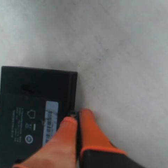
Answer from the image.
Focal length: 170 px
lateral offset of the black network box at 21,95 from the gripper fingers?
Roughly 0.037m left for the black network box at 21,95.
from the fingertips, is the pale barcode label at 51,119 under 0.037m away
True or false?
true
